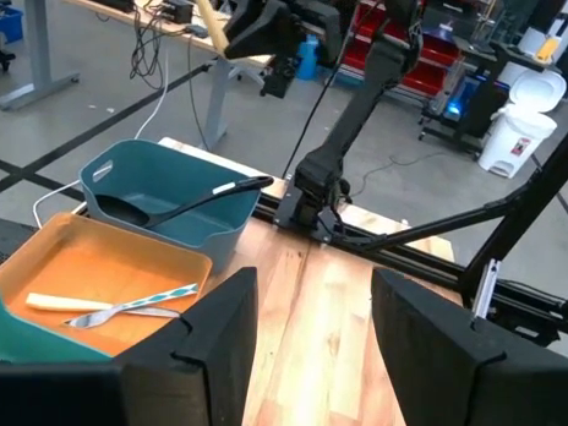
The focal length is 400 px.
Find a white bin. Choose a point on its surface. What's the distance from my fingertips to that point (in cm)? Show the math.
Where the fingertips would meet: at (316, 288), depth: about 11.0 cm
White bin: at (523, 127), depth: about 346.1 cm
Ahead = object depth - fingertip depth = 346.1 - 11.0 = 335.1 cm
Right of the fingertips: about 213.4 cm
Down from the fingertips: about -82.1 cm
Straight-line distance = sqrt(ahead^2 + right^2 + down^2) = sqrt(335.1^2 + 213.4^2 + (-82.1)^2) = 405.7 cm
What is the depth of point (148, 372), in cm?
4.1
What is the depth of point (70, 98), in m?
2.794
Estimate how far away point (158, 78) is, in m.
3.394
